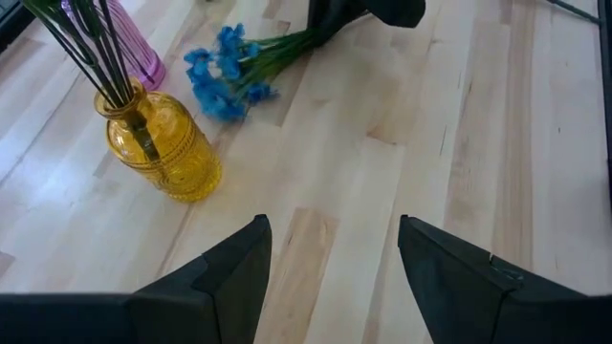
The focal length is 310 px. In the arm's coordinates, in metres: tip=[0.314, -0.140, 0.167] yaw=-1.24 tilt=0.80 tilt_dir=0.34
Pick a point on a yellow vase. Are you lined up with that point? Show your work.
Yellow vase: at (158, 142)
Spot straight below the gripper: (323, 285)
Gap right in the picture ≈ -0.125 m
Gap up in the picture ≈ 0.092 m
Picture right, in the arm's axes = (cos(yaw), sin(yaw)) = (cos(-1.24), sin(-1.24)) = (0.325, -0.946)
Picture up, in the arm's axes = (-sin(yaw), cos(yaw)) = (0.946, 0.325)
Move = gap right × picture right + gap up × picture up = -0.125 × (0.325, -0.946) + 0.092 × (0.946, 0.325) = (0.046, 0.148) m
Goal = tip + move = (0.314, -0.140) + (0.046, 0.148) = (0.360, 0.008) m
Distance to move = √(0.046² + 0.148²) = 0.155 m
Lined up (within 0.02 m)? 0.155 ≥ 0.02, so no
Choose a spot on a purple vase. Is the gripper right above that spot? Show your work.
Purple vase: at (145, 67)
Spot straight below the gripper: (323, 285)
Gap right in the picture ≈ -0.200 m
Gap up in the picture ≈ 0.234 m
Picture right, in the arm's axes = (cos(yaw), sin(yaw)) = (cos(-1.24), sin(-1.24)) = (0.325, -0.946)
Picture up, in the arm's axes = (-sin(yaw), cos(yaw)) = (0.946, 0.325)
Move = gap right × picture right + gap up × picture up = -0.200 × (0.325, -0.946) + 0.234 × (0.946, 0.325) = (0.156, 0.265) m
Goal = tip + move = (0.314, -0.140) + (0.156, 0.265) = (0.470, 0.125) m
Distance to move = √(0.156² + 0.265²) = 0.308 m
Lined up (within 0.02 m)? 0.308 ≥ 0.02, so no
